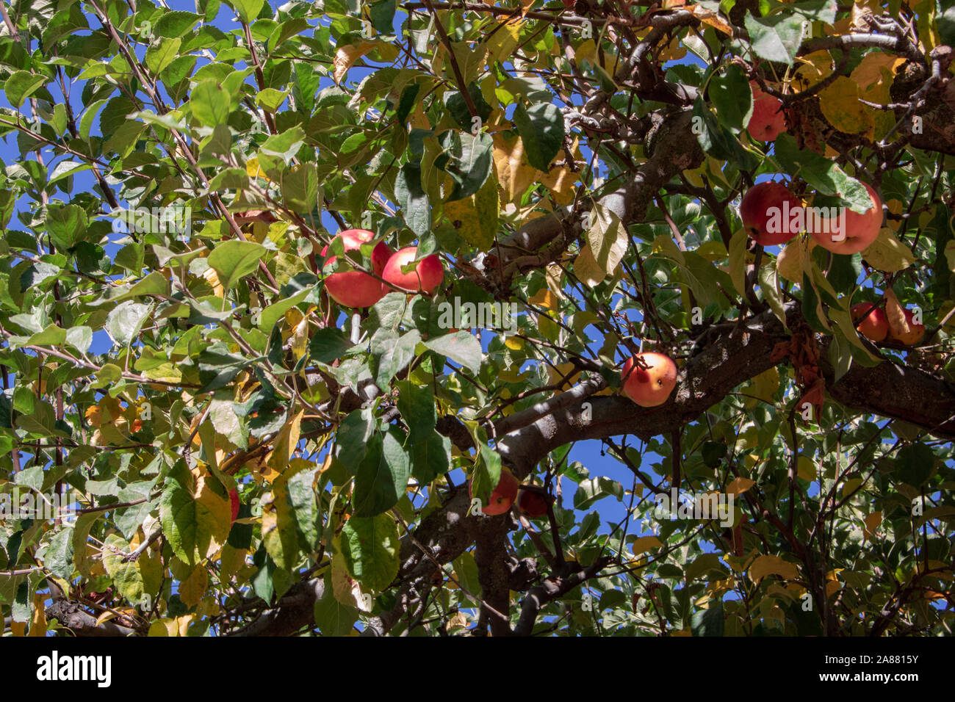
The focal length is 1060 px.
### What is the direct line distance between the green leaf at 193,517 and the ripe apple at 356,279? Write numbers in words.
ten inches

### I need the length of the fruit cluster at 383,269. Write numbers in words.
four inches

### How long is the green leaf at 193,517? Write numbers in words.
three inches

### Could you tell me whether the green leaf at 193,517 would fit into a gap 1 inch wide? (Y/N)
N

### Give an estimate of the overall length of the cluster of apple at 787,202. Write numbers in words.
five inches

### Give the depth of the green leaf at 193,517 relative to the camera. Write numbers in words.
thirty-six inches

